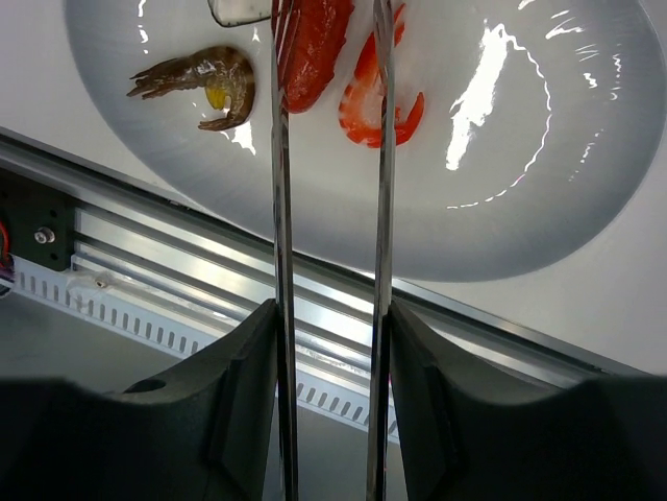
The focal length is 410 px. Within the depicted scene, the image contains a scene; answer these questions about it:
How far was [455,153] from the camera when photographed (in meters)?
0.242

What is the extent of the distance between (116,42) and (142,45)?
14 millimetres

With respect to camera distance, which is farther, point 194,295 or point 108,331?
point 108,331

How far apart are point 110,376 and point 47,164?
202mm

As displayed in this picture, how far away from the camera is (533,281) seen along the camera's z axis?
0.275 meters

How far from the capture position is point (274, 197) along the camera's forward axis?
259mm

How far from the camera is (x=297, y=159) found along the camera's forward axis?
258 millimetres

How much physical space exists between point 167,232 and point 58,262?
0.329 ft

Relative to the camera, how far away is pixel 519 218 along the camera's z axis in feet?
0.798

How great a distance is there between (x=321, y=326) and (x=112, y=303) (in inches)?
7.18

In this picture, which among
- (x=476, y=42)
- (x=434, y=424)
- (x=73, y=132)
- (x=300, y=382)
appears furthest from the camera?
(x=300, y=382)

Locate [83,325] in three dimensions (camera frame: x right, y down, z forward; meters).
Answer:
(-0.228, 0.063, 0.364)

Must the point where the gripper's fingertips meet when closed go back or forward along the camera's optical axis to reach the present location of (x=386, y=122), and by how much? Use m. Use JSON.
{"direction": "forward", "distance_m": 0.078}

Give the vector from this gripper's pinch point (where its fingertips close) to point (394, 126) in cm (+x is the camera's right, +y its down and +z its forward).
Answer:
(3.4, -9.3, 8.4)

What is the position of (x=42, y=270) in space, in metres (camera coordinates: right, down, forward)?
(-0.251, 0.013, 0.343)

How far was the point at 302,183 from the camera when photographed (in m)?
0.263

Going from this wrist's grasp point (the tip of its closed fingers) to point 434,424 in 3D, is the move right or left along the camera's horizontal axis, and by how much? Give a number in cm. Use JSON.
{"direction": "right", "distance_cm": 2.0}

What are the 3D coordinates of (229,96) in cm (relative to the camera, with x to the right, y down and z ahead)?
(-6.4, -9.4, 24.2)

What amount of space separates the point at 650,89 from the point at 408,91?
0.381ft

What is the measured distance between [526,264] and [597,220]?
1.68 inches

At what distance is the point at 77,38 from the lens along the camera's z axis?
0.730 ft

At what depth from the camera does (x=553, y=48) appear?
0.205 meters

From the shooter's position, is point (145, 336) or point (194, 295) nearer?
point (194, 295)

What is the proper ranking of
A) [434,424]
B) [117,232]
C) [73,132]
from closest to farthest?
[434,424]
[73,132]
[117,232]

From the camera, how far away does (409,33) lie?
218mm

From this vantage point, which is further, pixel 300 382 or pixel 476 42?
pixel 300 382

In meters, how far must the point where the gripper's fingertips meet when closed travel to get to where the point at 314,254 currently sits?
0.107
